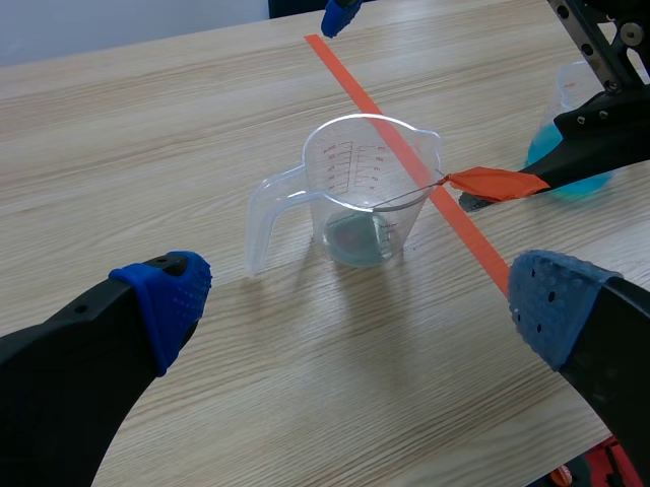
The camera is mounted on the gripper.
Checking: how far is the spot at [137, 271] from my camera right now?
87 millimetres
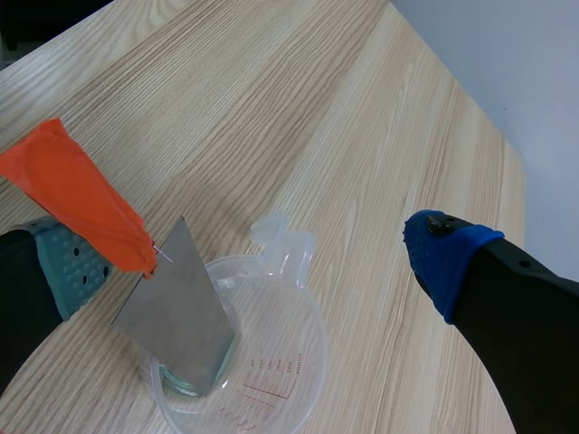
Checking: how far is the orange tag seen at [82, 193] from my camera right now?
82 millimetres
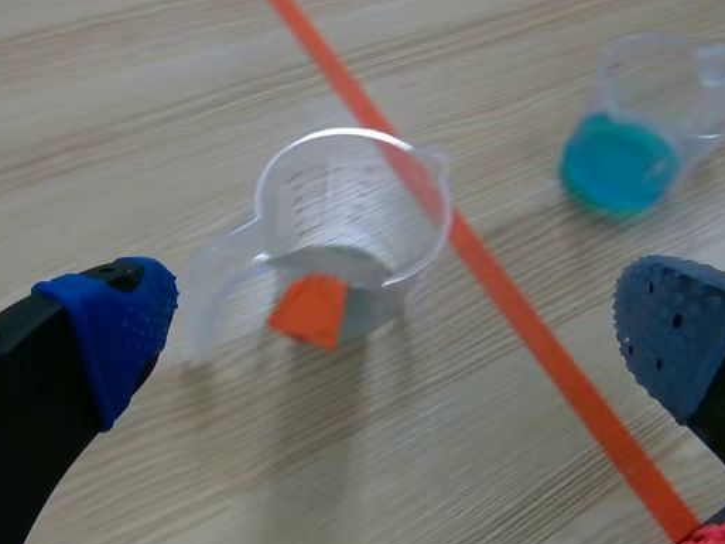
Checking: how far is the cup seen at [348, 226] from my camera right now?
347 millimetres
